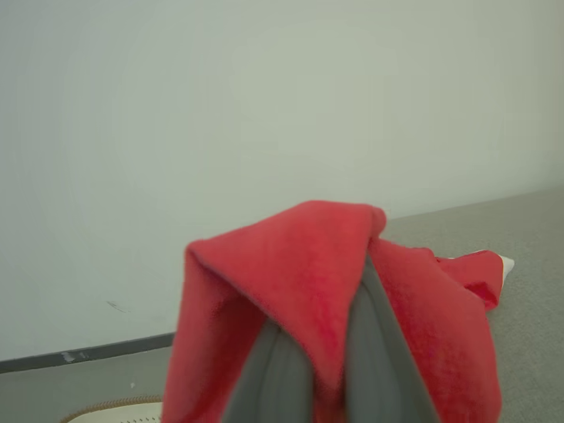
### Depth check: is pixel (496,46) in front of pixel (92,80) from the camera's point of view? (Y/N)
Y

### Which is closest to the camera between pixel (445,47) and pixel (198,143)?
It looks like pixel (445,47) is nearer.

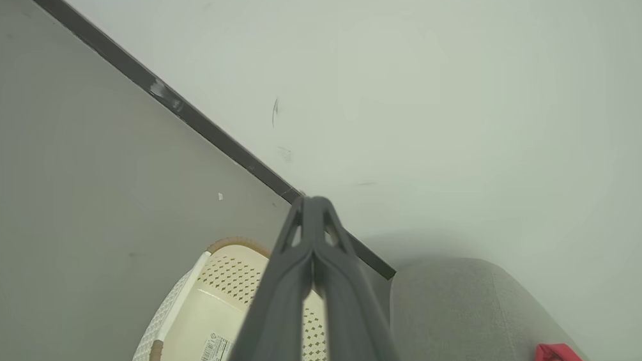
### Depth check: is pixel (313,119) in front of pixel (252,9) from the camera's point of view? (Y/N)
N

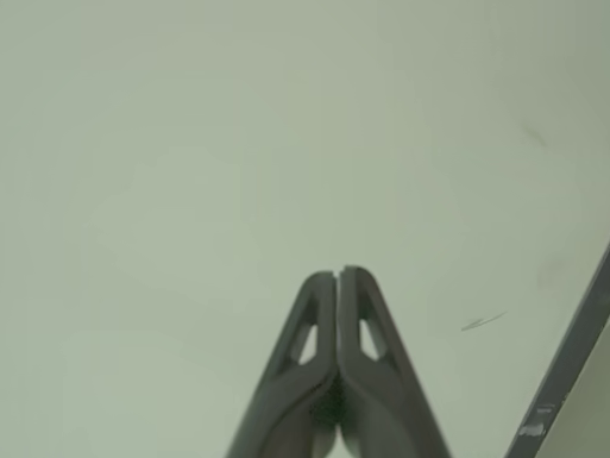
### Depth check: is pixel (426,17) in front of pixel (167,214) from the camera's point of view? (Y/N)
Y

